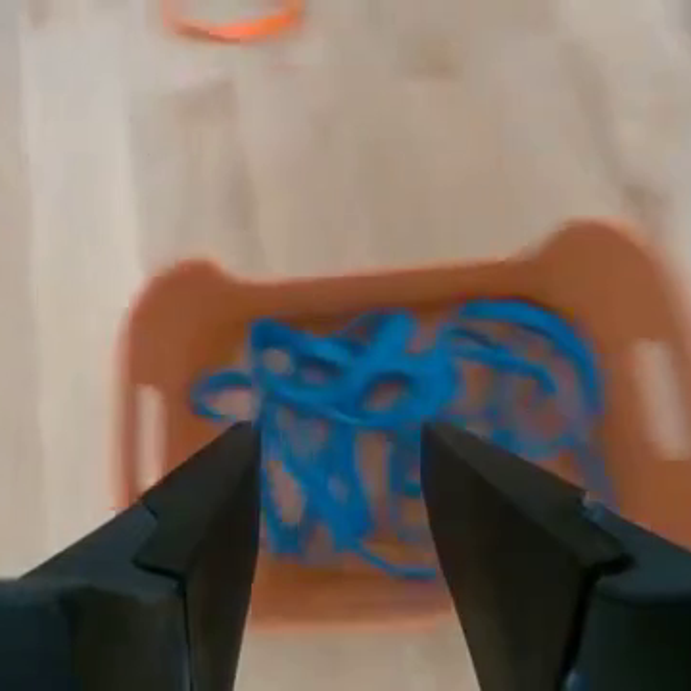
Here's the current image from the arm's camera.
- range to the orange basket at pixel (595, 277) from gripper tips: 4.7 in
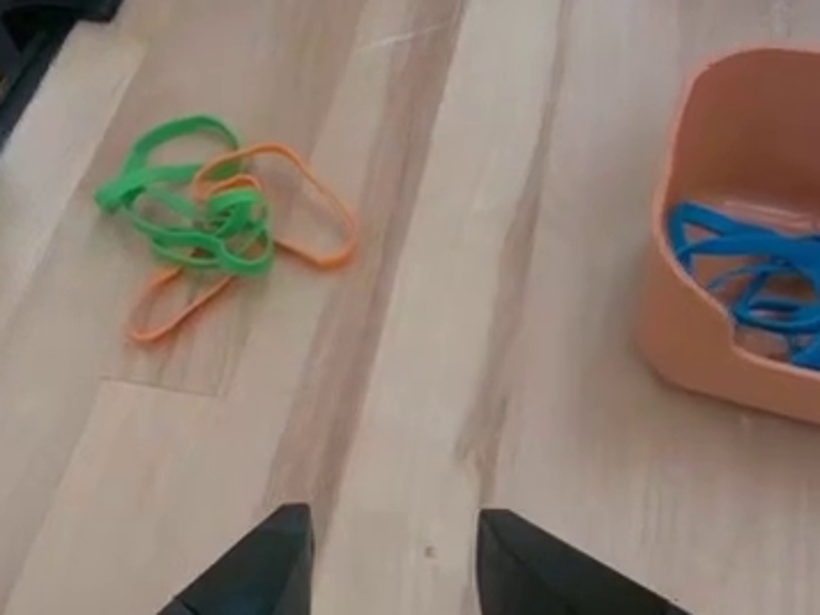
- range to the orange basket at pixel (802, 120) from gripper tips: 8.9 in
